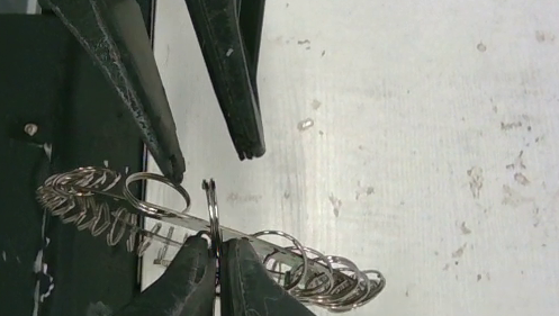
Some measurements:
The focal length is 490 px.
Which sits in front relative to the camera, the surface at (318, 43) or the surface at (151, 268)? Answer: From the camera's viewpoint, the closer of the surface at (318, 43) and the surface at (151, 268) is the surface at (151, 268).
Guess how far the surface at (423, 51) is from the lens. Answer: The depth at the surface at (423, 51) is 37.2 cm.
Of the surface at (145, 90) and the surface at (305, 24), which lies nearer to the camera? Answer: When the surface at (145, 90) and the surface at (305, 24) are compared by distance to the camera, the closer is the surface at (145, 90).
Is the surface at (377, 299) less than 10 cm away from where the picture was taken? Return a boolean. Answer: False
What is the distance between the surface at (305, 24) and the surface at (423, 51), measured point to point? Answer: As the crow flies, the surface at (305, 24) to the surface at (423, 51) is 8.8 cm.
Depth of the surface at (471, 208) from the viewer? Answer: In this image, the depth of the surface at (471, 208) is roughly 34.5 cm.
